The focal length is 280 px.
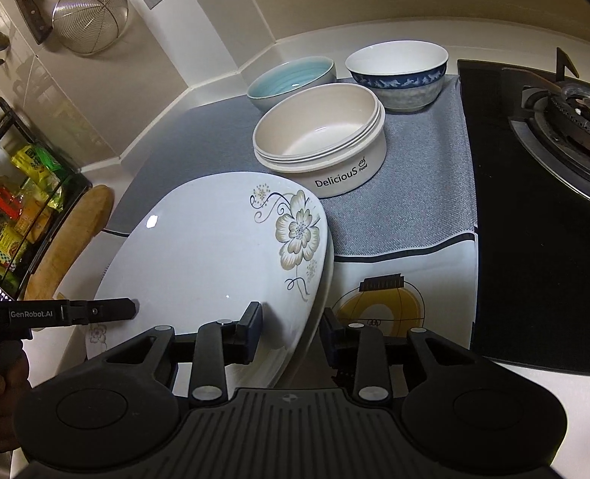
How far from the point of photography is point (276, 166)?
21.1 cm

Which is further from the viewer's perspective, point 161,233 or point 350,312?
point 161,233

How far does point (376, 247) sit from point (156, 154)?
0.435 metres

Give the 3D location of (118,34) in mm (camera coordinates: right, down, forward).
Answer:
(-321, -381, 338)

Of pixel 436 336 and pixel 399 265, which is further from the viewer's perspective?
pixel 399 265

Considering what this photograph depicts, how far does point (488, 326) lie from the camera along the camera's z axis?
5.13 inches

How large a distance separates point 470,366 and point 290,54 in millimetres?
613

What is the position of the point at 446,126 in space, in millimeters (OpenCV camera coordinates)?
(138, -105, 217)

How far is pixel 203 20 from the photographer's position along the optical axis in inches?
14.18

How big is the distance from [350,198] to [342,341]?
15.3 cm

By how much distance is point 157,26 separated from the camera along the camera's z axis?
1.256 ft

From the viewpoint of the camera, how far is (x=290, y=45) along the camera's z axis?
1.586ft

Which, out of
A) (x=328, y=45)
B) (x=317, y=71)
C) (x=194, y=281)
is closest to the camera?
(x=194, y=281)

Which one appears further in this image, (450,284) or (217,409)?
(450,284)

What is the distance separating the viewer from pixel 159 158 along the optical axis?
1.429 ft

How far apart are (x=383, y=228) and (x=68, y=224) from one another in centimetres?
64.3

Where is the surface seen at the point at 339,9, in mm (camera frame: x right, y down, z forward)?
(82, -423, 388)

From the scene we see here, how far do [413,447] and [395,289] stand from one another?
0.423ft

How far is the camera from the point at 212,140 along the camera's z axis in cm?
39.4

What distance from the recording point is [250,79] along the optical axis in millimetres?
462

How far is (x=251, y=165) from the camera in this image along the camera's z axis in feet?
1.034

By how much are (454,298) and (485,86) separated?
290 millimetres

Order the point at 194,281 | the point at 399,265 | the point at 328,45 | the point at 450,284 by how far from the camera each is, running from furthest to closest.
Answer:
the point at 328,45 → the point at 194,281 → the point at 399,265 → the point at 450,284
